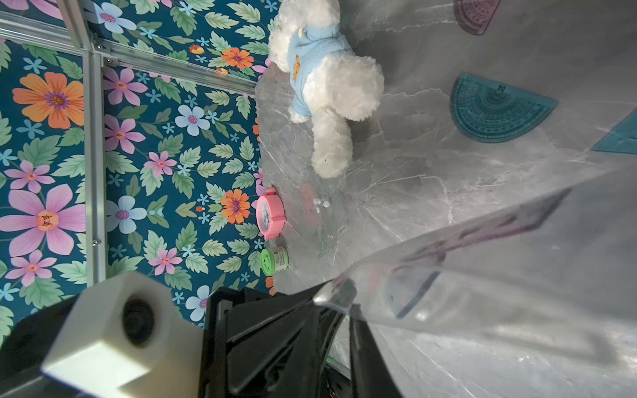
If the gripper moved left, as seen from its wrist camera, would that carry it toward the teal protractor @ (496, 112)?
A) no B) yes
A
With pixel x growing to the right, is the gripper's x-coordinate larger or smaller than the teal protractor @ (496, 112)'s in the camera image?
A) smaller B) larger
A
